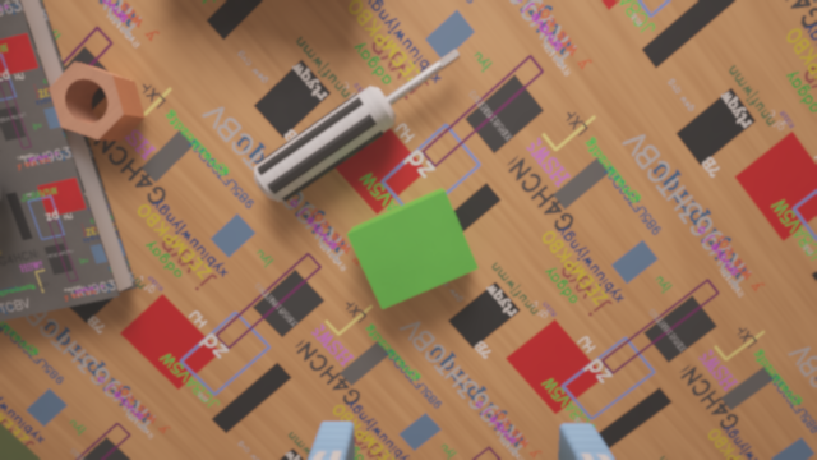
[request] closer to the fingers: the screwdriver or the block
a: the block b: the screwdriver
[reply] a
[request] closer to the fingers: the nut or the surface at (277, 372)
a: the nut b: the surface at (277, 372)
[reply] b
[request] closer to the fingers: the surface at (55, 125) or the surface at (487, 79)
a: the surface at (487, 79) b: the surface at (55, 125)
[reply] a
